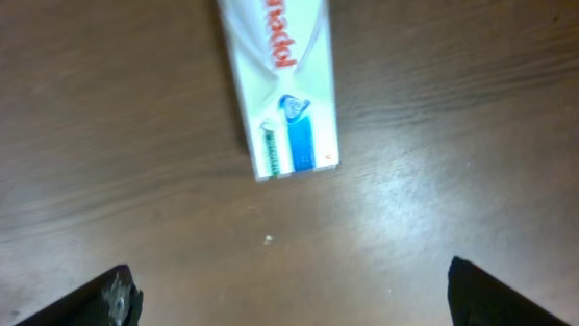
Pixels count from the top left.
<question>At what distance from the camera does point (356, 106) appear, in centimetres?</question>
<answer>It's roughly 22.2 centimetres from the lens.</answer>
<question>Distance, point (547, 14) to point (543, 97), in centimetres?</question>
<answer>About 5.7 centimetres.</answer>
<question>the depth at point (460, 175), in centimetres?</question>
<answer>26.1 centimetres from the camera.</answer>
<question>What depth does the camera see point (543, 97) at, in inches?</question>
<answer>Approximately 9.4 inches.</answer>
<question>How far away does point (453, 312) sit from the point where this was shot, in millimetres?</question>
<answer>92 millimetres.</answer>
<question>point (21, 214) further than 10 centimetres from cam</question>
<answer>Yep</answer>
